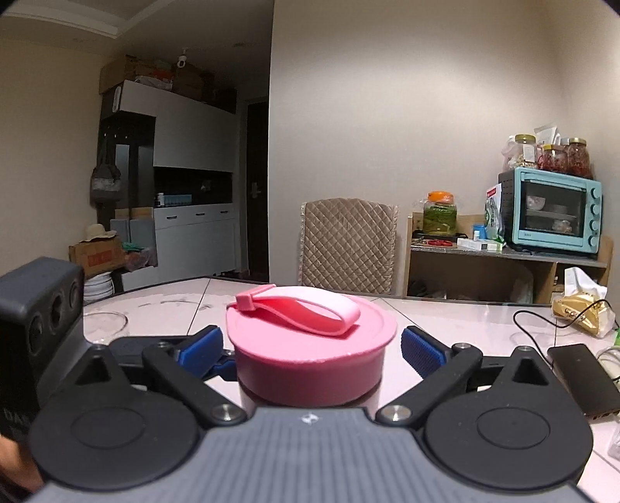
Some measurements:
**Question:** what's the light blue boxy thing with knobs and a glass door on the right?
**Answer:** a countertop oven

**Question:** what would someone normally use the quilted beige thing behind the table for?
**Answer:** it's a chair, used for sitting on.

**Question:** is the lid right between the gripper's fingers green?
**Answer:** no, it's pink

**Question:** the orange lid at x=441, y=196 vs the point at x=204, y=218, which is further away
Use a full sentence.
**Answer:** Depth comparison of the orange lid at x=441, y=196 and the point at x=204, y=218: the farther is the point at x=204, y=218.

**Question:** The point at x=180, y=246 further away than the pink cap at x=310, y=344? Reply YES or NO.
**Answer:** YES

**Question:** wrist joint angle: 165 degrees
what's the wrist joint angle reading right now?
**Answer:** 165 degrees

